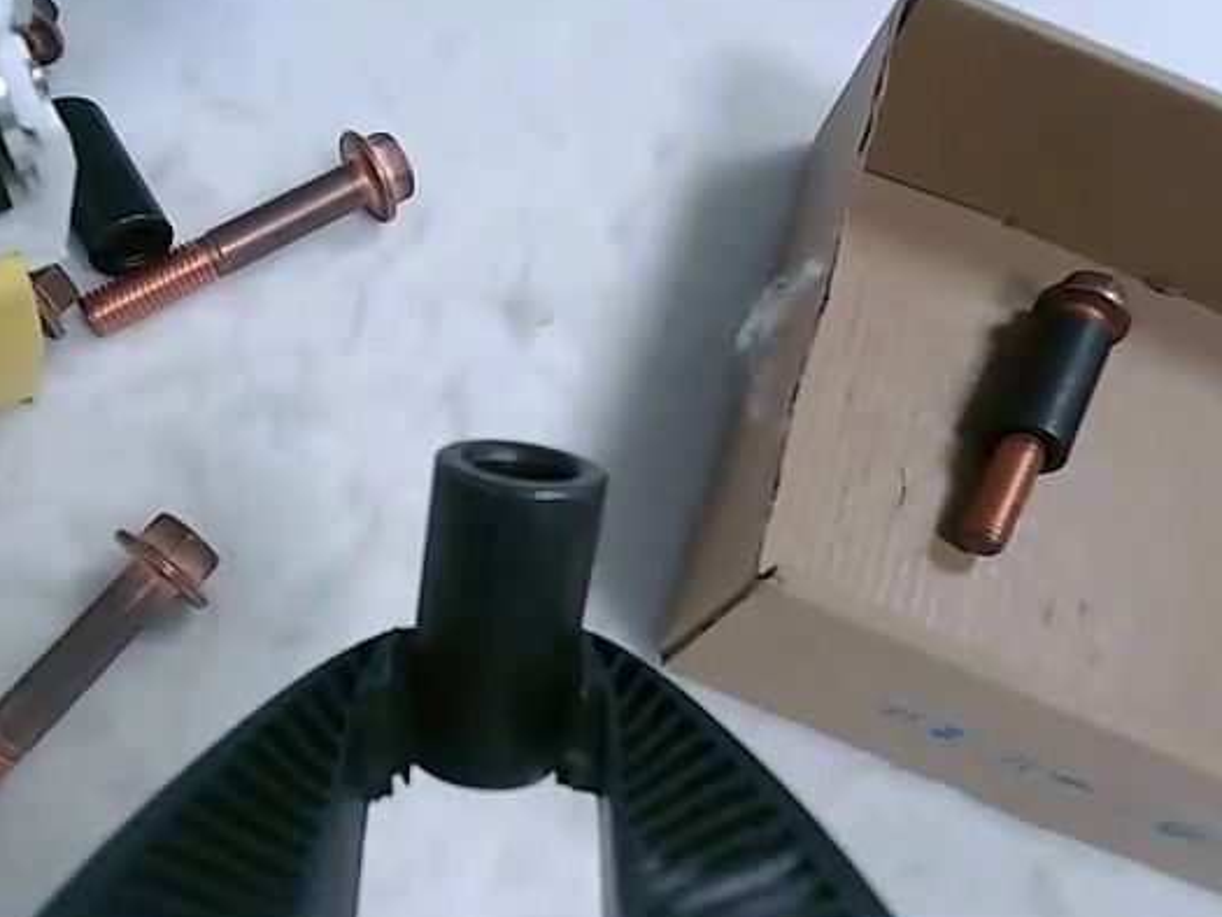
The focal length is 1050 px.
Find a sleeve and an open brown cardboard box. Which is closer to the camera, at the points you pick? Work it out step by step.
Sleeve: at (1041, 401), depth ~ 22.4 cm
Open brown cardboard box: at (983, 690), depth ~ 16.3 cm
Compare the depths: 16.3 < 22.4
Answer: open brown cardboard box
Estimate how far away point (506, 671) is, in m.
0.11
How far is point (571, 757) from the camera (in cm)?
12.0
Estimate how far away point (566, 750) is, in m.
0.12
